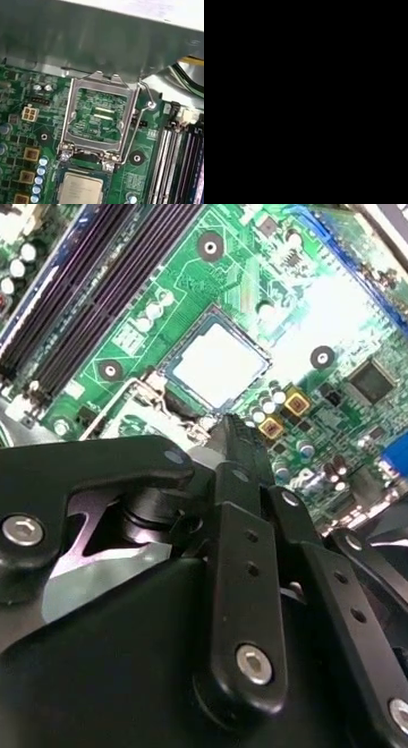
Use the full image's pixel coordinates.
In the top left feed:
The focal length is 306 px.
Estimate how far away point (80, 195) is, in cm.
23.6
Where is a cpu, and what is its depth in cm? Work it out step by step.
Pixel: (79, 192)
Edges: (59, 190), (101, 199)
Size in pixels = sqrt((101 - 59)**2 + (199 - 190)**2) = 43 px
Physical size ~ 3.4 cm
Distance from the camera = focal length * physical size / size in pixels = 306 * 3.4 / 43 = 24.2 cm
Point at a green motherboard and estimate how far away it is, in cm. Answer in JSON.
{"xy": [3, 175], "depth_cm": 24.5}
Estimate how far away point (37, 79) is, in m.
0.25
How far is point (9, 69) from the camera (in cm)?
24.8
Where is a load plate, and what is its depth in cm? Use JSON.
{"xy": [104, 81], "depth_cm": 21.9}
